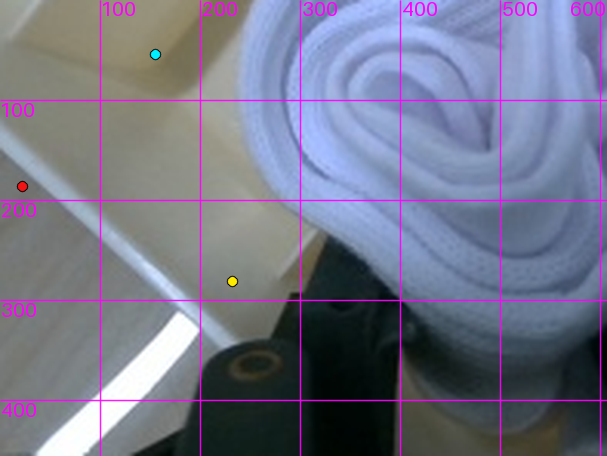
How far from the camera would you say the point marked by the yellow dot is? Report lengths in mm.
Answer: 109mm.
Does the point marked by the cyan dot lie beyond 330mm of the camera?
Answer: No.
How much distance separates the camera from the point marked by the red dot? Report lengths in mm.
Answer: 187mm.
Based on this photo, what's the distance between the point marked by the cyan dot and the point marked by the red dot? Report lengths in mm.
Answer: 51mm.
